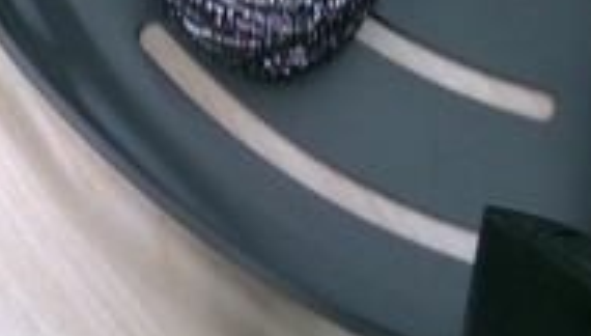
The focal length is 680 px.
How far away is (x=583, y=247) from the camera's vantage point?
9.1 cm

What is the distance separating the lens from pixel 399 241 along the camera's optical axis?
0.596ft

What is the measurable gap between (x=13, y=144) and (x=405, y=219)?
10.5cm

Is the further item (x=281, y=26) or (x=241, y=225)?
(x=241, y=225)

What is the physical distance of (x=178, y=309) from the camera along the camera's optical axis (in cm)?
17.3

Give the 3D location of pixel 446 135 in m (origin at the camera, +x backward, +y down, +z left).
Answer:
(-0.188, -0.008, -0.038)

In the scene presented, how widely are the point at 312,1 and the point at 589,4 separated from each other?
3.38 inches

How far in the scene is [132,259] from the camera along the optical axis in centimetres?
17.3

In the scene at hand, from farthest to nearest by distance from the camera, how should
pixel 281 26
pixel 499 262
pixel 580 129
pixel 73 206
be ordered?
pixel 580 129, pixel 73 206, pixel 281 26, pixel 499 262

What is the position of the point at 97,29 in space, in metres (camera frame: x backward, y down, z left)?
(-0.177, -0.038, 0.053)

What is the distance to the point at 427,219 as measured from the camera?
18.5cm

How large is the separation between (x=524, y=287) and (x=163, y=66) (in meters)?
0.12

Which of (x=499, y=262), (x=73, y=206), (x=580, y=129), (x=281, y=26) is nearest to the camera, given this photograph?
(x=499, y=262)

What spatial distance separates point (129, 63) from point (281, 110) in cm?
4.2

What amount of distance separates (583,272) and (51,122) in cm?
13.4

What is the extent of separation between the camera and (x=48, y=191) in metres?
0.17

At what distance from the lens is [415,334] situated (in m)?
0.18

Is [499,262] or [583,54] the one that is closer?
[499,262]

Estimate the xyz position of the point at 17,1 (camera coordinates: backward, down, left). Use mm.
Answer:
(-173, -45, 75)

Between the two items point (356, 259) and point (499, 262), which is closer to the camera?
point (499, 262)

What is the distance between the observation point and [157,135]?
176 millimetres

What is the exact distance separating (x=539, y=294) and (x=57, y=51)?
0.13m

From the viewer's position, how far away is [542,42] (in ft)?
0.64
